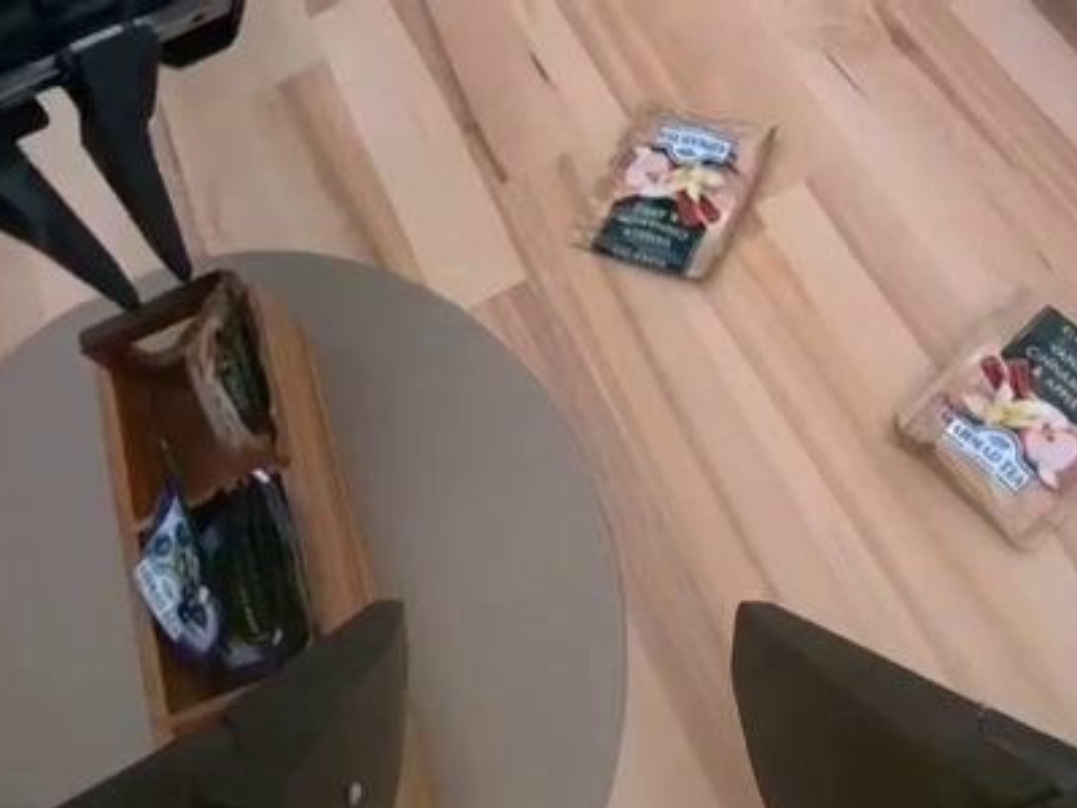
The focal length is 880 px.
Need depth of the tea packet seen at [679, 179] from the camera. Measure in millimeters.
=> 369 millimeters
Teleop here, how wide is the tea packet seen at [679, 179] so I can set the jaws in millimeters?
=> 62 millimeters
